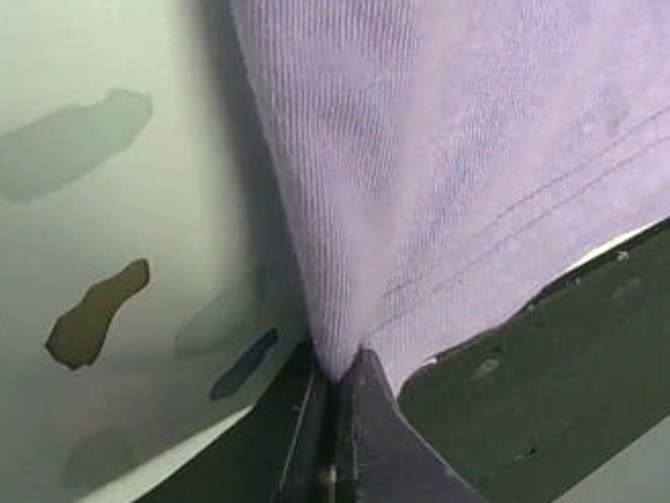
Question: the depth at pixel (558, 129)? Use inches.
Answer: 6.0 in

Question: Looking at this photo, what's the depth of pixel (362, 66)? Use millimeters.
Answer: 110 mm

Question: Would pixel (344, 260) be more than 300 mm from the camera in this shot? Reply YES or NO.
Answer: NO

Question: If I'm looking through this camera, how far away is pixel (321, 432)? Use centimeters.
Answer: 10.4 cm

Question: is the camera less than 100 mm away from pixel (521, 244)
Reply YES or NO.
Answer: NO

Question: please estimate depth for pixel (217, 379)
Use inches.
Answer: 5.5 in

